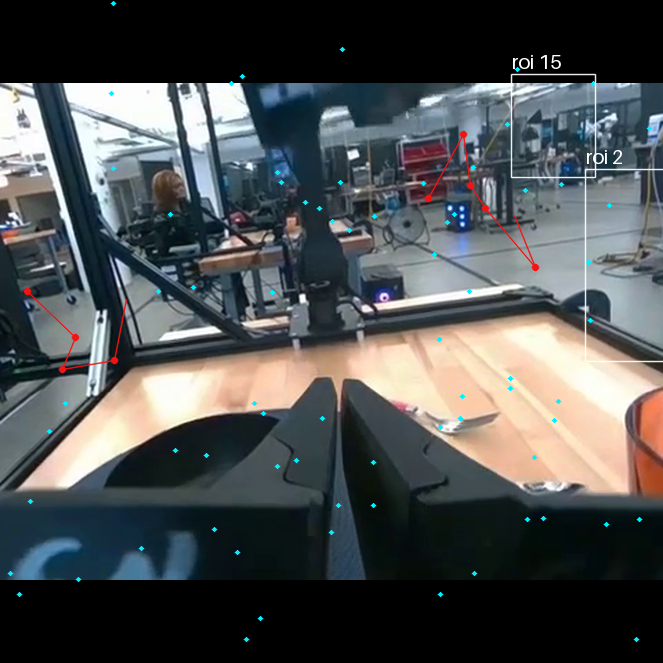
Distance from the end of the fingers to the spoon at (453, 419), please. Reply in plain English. Distance from the claw tips to the spoon at (453, 419) is estimated at 368 millimetres.
